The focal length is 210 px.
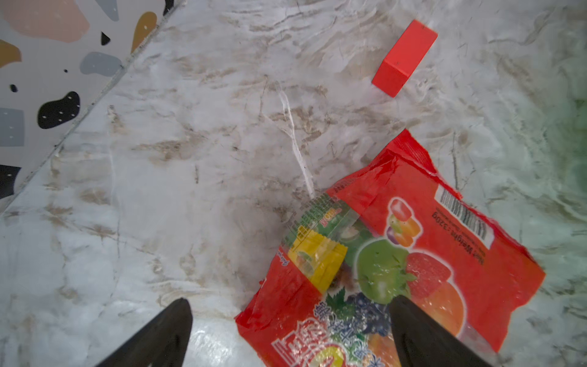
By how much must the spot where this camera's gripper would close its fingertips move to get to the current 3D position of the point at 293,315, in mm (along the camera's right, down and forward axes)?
(2, 18, 25)

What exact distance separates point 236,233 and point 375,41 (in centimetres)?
24.1

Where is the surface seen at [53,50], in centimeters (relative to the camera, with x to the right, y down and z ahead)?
(-23.8, -13.3, 20.8)

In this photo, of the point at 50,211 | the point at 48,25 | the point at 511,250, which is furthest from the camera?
the point at 48,25

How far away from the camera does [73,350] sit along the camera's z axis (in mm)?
152

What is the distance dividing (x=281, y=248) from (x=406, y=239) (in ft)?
0.262

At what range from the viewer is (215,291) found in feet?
0.541

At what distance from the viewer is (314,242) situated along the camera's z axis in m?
0.131

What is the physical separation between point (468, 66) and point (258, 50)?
22.9 cm

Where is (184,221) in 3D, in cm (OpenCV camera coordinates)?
(-9.0, 2.4, 17.6)

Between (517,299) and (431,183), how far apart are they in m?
0.084

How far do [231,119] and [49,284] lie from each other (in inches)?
7.56

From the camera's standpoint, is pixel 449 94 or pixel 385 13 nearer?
pixel 449 94

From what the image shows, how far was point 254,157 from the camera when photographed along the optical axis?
19.2 centimetres

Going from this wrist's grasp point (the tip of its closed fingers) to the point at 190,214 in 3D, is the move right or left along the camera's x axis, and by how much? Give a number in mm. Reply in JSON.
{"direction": "left", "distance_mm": 86}

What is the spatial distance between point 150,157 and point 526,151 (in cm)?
36.1

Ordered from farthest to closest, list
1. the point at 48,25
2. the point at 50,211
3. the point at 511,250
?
the point at 48,25 > the point at 50,211 > the point at 511,250

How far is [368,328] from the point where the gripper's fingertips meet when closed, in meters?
0.054

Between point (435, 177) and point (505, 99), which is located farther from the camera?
point (505, 99)

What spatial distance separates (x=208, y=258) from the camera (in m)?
0.170

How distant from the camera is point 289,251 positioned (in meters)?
0.133

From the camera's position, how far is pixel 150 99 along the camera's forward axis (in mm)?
201

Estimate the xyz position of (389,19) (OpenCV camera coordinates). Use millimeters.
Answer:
(114, -185, 236)

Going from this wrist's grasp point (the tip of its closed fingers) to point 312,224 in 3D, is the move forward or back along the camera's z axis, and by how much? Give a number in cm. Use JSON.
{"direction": "forward", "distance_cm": 4.1}

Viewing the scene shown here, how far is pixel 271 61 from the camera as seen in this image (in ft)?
0.710

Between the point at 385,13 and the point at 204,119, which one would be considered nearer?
the point at 204,119

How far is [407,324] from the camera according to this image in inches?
3.18
